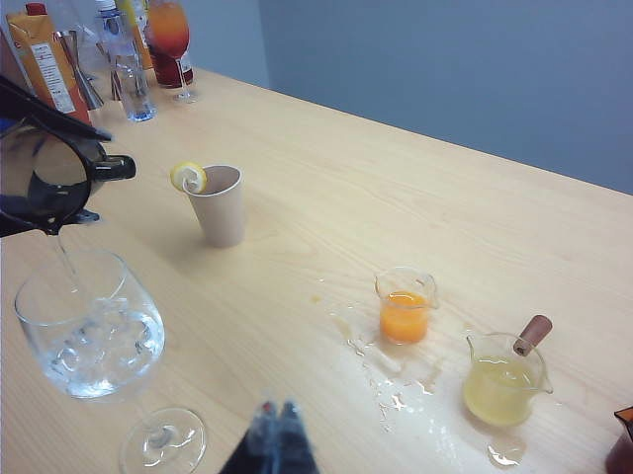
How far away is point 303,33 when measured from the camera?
1641 millimetres

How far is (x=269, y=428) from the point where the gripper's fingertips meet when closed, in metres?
0.008

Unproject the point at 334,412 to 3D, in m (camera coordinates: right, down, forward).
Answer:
(0.012, 0.162, 0.414)

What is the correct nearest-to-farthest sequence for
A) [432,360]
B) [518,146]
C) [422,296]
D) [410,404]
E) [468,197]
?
[410,404]
[432,360]
[422,296]
[468,197]
[518,146]

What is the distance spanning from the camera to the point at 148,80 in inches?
45.79

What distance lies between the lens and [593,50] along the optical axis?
1.098 metres

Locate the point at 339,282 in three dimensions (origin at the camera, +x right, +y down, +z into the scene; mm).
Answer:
(21, 58, 545)

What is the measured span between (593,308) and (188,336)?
0.443 meters

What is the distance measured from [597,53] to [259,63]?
1214 mm

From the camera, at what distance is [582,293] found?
0.508 metres

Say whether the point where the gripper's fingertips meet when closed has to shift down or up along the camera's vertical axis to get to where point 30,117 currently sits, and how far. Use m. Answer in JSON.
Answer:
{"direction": "up", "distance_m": 0.104}

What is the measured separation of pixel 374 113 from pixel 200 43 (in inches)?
26.44

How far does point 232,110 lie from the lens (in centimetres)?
98.5

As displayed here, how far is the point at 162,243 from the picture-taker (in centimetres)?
62.8

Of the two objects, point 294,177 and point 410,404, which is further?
point 294,177

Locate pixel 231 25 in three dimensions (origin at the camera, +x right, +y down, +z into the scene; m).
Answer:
(-0.335, -0.782, 1.676)

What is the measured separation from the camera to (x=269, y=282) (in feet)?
1.814

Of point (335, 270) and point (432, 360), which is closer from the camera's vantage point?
point (432, 360)

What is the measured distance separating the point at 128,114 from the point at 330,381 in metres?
0.791

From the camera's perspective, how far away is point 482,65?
1283mm

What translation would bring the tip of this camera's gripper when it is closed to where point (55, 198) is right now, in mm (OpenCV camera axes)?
(-156, -60, 184)

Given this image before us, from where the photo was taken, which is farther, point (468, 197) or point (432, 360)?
point (468, 197)

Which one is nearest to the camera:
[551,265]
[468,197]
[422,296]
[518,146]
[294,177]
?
[422,296]

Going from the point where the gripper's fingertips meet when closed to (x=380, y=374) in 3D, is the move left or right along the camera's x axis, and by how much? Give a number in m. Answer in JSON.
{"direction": "right", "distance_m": 0.066}

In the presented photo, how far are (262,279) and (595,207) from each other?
472 mm

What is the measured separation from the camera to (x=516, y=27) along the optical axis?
1175mm

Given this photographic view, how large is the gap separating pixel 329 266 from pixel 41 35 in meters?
0.647
